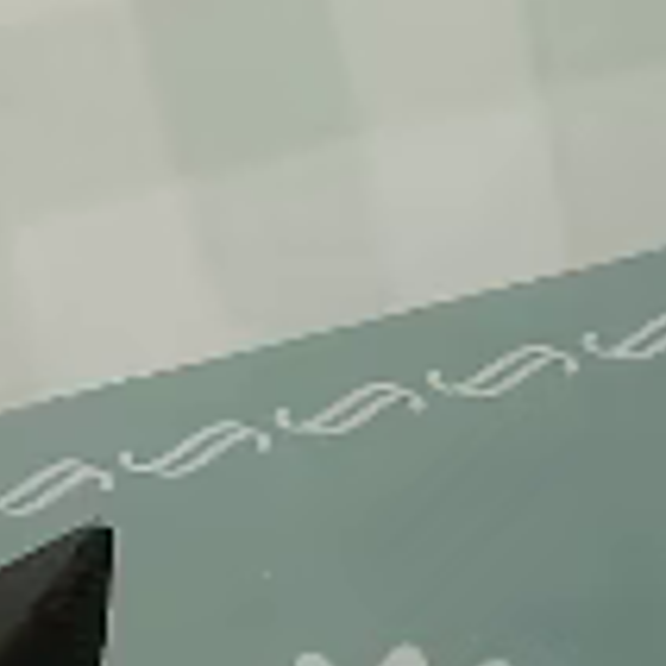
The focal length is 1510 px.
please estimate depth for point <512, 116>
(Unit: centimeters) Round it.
about 32cm
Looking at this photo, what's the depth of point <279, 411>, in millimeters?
about 329mm
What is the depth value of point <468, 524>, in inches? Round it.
about 13in
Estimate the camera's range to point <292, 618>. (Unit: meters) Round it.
about 0.34m
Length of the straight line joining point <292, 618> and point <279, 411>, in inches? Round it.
about 2in
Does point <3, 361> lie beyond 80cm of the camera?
no
